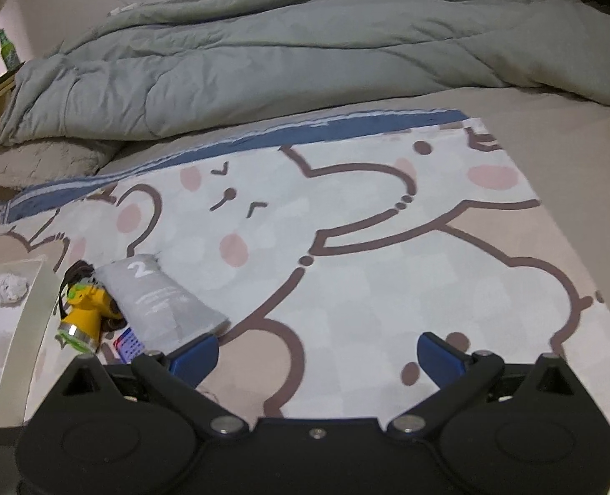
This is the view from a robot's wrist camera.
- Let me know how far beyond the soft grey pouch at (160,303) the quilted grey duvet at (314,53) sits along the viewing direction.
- Depth-wise, the quilted grey duvet at (314,53) exceeds the soft grey pouch at (160,303) by 24.3 cm.
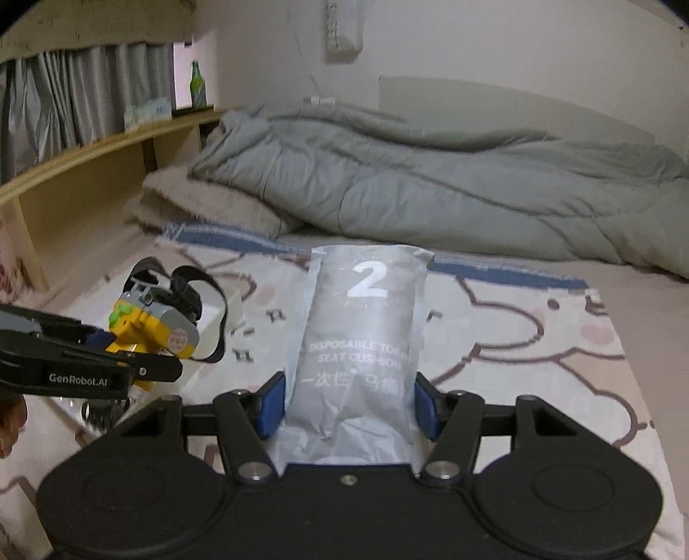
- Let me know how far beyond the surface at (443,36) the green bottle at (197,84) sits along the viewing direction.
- Depth-wise, the green bottle at (197,84) exceeds the surface at (443,36) by 18.9 cm.
